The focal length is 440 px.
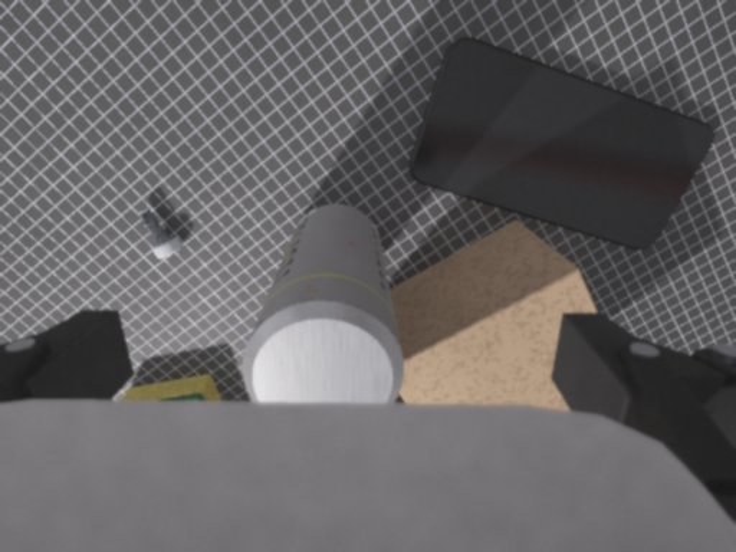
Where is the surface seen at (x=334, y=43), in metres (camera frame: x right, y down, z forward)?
(-0.017, -0.118, 0.223)

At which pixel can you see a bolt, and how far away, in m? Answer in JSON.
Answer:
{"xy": [160, 236], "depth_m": 0.249}

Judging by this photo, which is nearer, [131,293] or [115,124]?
[115,124]

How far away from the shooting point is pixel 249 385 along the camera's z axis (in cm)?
14.4

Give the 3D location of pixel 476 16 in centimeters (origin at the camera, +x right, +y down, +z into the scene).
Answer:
(5.4, -13.0, 22.1)

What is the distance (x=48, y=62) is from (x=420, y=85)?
0.19 m

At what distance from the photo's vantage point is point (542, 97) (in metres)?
0.23

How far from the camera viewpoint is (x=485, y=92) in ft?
0.74

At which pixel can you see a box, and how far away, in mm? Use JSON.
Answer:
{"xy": [488, 322], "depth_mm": 197}

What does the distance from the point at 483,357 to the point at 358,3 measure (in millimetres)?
182

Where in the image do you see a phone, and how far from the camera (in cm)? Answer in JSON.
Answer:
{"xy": [555, 145], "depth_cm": 23.9}

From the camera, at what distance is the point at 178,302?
276 millimetres

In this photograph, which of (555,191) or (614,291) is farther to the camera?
(614,291)

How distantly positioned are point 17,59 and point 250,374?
213 millimetres

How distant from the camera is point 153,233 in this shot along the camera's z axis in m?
0.25

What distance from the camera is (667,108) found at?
235mm

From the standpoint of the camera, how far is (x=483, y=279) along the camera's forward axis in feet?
0.74

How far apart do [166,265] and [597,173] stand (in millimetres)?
256

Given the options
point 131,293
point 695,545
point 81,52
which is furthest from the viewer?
point 131,293

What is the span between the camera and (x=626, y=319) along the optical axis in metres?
0.29

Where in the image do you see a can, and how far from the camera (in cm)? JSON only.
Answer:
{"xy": [328, 318], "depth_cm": 13.3}
